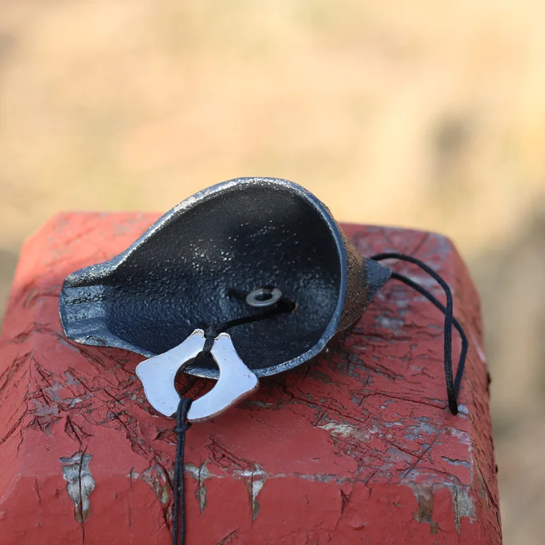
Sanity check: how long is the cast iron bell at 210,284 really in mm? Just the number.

73

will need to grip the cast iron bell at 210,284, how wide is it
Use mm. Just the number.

48

